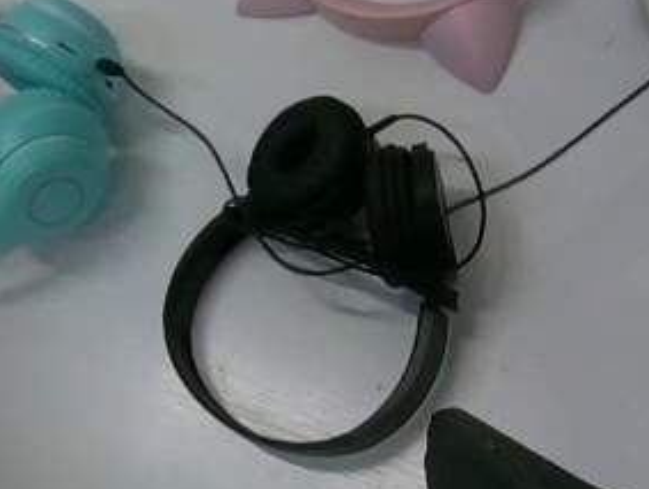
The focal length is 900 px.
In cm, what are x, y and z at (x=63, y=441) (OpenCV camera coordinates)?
(-14.6, 11.0, 48.2)

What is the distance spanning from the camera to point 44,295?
524 mm

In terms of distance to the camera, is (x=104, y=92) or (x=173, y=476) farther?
(x=104, y=92)

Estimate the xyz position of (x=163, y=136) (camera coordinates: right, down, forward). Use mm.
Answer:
(-98, -65, 543)

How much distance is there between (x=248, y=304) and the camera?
481 mm

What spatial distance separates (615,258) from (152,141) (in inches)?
10.63

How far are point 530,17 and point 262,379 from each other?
0.781 ft

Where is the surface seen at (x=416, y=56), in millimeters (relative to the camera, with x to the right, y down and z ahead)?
(48, -102, 514)

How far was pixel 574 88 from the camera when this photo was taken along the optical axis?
0.480 meters

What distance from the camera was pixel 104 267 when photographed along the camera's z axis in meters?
0.519

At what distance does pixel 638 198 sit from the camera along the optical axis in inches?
17.64

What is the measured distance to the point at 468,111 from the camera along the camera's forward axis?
0.492 meters

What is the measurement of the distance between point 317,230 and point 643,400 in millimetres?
167

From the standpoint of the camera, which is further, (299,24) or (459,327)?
(299,24)

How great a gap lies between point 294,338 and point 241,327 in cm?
3.1

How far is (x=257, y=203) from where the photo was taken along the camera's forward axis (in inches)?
18.26

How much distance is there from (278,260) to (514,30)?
0.565 ft

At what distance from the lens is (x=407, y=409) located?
0.417 meters

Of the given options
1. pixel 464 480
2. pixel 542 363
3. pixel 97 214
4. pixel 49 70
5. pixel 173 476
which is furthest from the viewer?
pixel 97 214

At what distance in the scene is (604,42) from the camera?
1.591 feet

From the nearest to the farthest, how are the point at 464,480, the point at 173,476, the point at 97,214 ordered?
the point at 464,480 → the point at 173,476 → the point at 97,214

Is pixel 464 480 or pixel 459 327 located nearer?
pixel 464 480

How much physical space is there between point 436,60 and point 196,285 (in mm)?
178
